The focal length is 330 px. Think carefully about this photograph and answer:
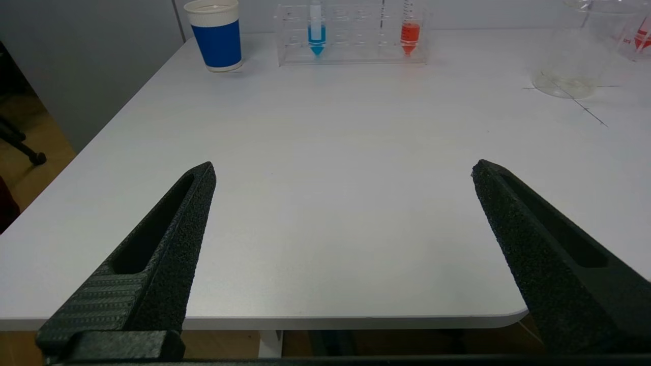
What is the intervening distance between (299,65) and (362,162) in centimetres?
26.3

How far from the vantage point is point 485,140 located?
1.157ft

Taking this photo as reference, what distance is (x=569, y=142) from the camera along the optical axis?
0.343 m

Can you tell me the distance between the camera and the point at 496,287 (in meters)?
0.222

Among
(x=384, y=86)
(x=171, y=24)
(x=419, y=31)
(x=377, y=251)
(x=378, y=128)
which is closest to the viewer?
(x=377, y=251)

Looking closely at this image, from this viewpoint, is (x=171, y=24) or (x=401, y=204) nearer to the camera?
(x=401, y=204)

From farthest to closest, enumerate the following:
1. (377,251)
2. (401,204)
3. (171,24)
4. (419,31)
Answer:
(171,24) → (419,31) → (401,204) → (377,251)

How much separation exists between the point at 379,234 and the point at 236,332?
131 mm

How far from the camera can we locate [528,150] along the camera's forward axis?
1.100 feet

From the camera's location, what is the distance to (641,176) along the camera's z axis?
0.300 metres

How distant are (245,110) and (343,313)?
29.5cm

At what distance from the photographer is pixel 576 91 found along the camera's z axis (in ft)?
1.339

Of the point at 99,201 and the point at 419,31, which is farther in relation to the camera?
the point at 419,31

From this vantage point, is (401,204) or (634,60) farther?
(634,60)

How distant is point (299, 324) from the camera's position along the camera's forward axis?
213mm

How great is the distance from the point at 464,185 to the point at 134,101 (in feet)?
1.416

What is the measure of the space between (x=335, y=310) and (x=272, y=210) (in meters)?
0.105

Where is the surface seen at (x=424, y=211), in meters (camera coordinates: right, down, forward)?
(0.087, 0.026, 0.278)

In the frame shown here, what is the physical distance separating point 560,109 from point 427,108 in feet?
0.516

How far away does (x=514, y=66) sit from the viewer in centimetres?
49.8

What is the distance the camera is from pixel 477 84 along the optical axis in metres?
0.454

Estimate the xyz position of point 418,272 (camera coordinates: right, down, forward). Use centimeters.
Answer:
(6.9, 6.6, 23.3)

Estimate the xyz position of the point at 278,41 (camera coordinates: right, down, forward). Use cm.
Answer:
(-7.0, -22.4, 52.6)
